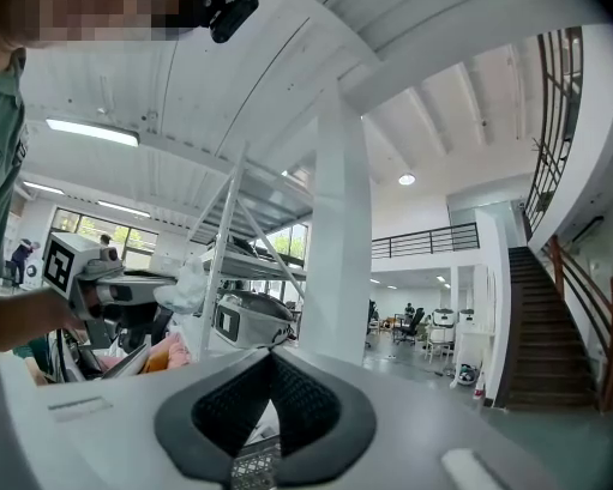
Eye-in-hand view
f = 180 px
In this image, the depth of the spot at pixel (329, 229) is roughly 883 millimeters.
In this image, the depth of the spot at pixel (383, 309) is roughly 7009 millimeters.
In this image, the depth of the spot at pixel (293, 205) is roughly 1205 millimeters.
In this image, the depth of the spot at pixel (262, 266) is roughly 894 millimeters.
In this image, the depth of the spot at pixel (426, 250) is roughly 5660 millimeters.
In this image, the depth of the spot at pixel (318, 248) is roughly 898 millimeters.
